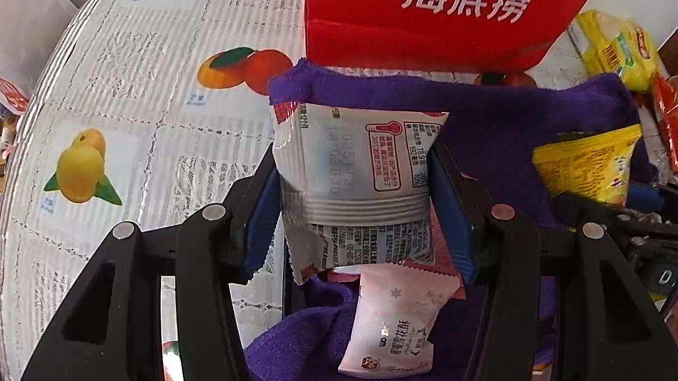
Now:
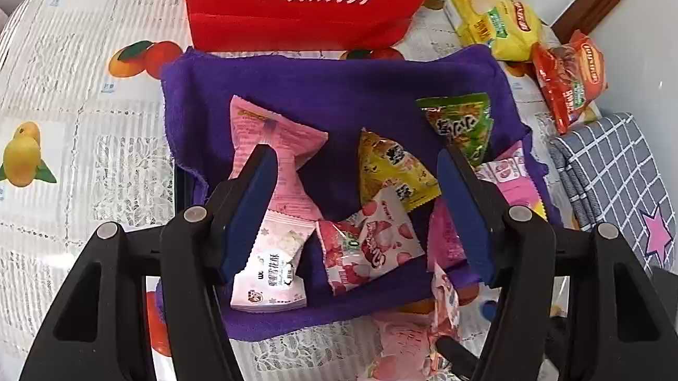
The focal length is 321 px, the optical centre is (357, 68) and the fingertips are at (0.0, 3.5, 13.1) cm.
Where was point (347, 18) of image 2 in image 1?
[492, 38]
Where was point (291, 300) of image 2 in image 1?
[413, 367]
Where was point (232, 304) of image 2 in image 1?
[340, 369]
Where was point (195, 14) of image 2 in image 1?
[315, 20]
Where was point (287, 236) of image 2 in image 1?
[424, 299]
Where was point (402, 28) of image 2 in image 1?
[543, 53]
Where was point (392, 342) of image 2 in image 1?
out of view
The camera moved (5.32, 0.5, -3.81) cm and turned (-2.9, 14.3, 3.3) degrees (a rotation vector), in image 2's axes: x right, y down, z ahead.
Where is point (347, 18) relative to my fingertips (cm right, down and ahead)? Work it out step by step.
Match in image 1: (492, 38)
Lens distortion: too large to triangulate
Estimated depth: about 29.8 cm
Right of the camera = (x - centre x) * depth / focal length = (347 - 357) * 29.8 / 321 = -0.9 cm
Down from the camera = (y - centre y) * depth / focal length = (18 - 68) * 29.8 / 321 = -4.6 cm
Offset = (right, down, depth) - fingertips = (-0.9, -4.6, 29.8) - (0.0, 3.5, 13.1) = (-0.9, -8.1, 16.7) cm
Between the fingers? no
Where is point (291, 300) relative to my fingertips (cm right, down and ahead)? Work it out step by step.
Match in image 1: (413, 367)
Lens distortion: too large to triangulate
Estimated depth: about 16.9 cm
Right of the camera: about -4.4 cm
Down from the camera: about 15.4 cm
Offset = (right, down, depth) - fingertips = (-4.4, 15.4, 16.9) - (0.0, 3.5, 13.1) = (-4.4, 11.9, 3.8) cm
Between the fingers? no
